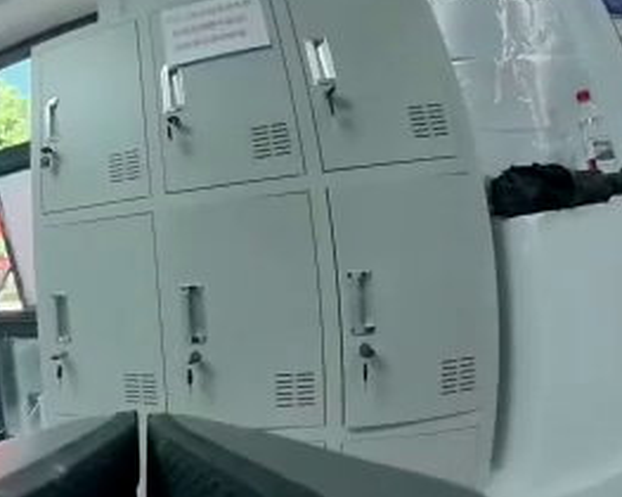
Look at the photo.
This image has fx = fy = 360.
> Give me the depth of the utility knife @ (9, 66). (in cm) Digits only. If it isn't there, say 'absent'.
absent
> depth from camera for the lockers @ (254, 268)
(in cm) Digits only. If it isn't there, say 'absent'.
65.6
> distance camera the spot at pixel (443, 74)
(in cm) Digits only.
71.6
